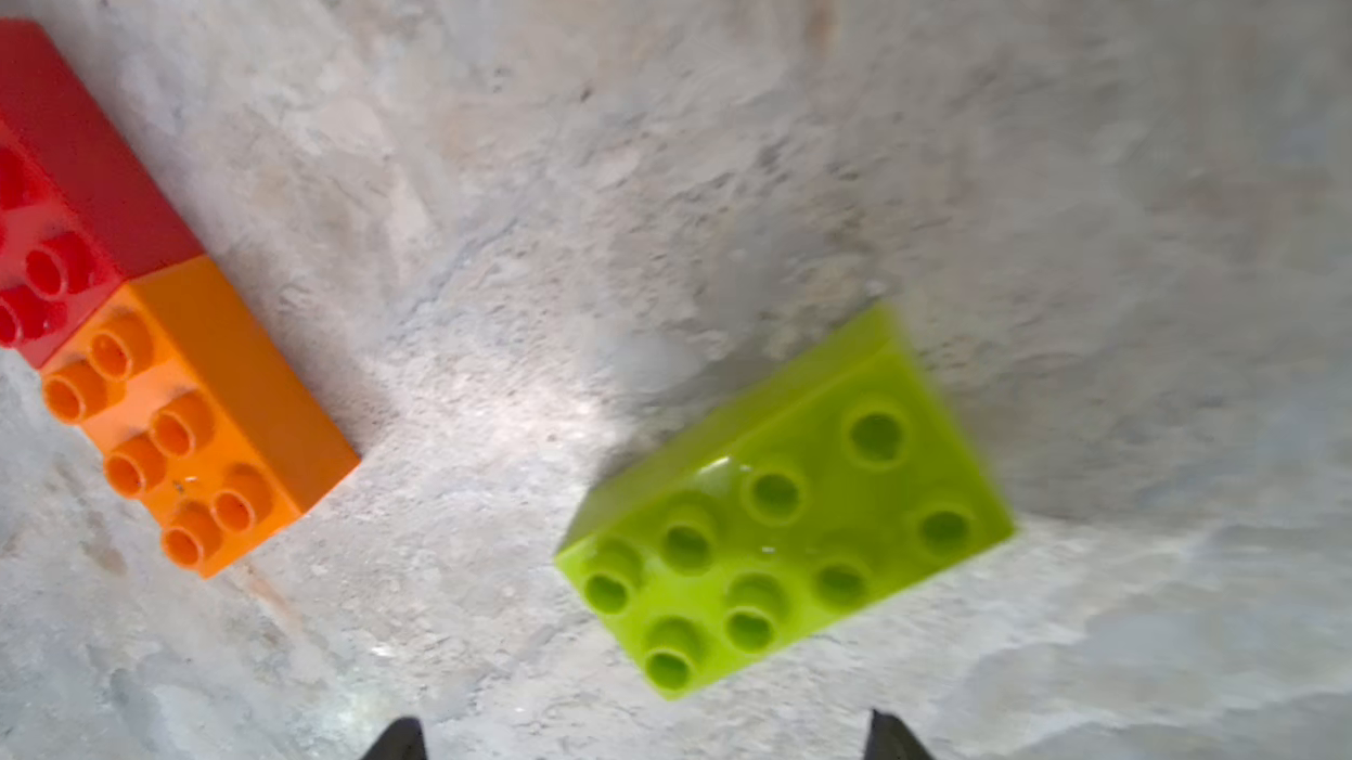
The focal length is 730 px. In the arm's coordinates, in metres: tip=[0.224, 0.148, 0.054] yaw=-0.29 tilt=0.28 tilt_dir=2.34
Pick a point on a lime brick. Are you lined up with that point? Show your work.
Lime brick: at (786, 504)
Spot straight below the gripper: (672, 633)
Error right in the picture: about 0.016 m
Error up in the picture: about 0.024 m
Picture right, in the arm's axes = (cos(yaw), sin(yaw)) = (cos(-0.29), sin(-0.29)) = (0.958, -0.286)
Picture up, in the arm's axes = (-sin(yaw), cos(yaw)) = (0.286, 0.958)
Move = error right * picture right + error up * picture up = 0.016 * (0.958, -0.286) + 0.024 * (0.286, 0.958) = (0.022, 0.018) m
Target = tip + move = (0.224, 0.148) + (0.022, 0.018) = (0.246, 0.166) m
Distance to move = sqrt(0.022^2 + 0.018^2) = 0.028 m
Lined up (within 0.02 m)? 0.028 >= 0.02, so no
